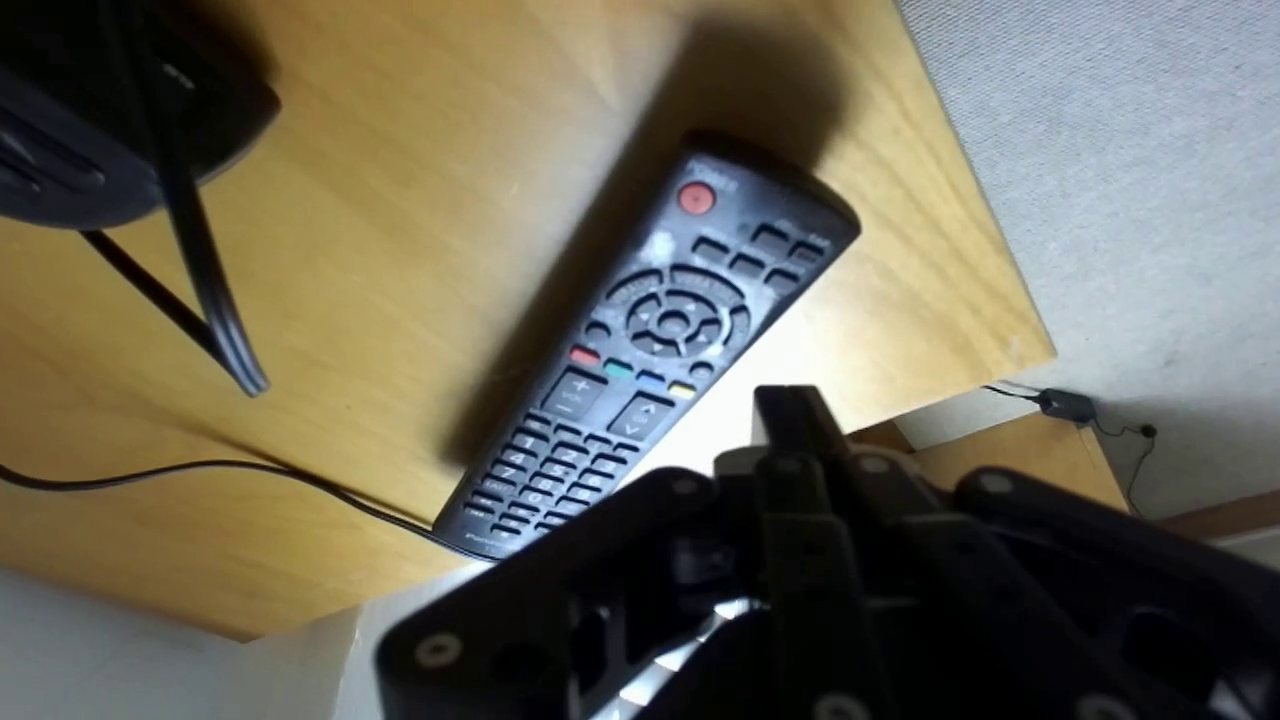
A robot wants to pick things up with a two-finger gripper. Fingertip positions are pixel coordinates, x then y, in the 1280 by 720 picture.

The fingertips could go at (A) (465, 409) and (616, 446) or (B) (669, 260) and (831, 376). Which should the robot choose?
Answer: A

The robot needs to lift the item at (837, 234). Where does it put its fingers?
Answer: [[472, 349], [683, 429]]

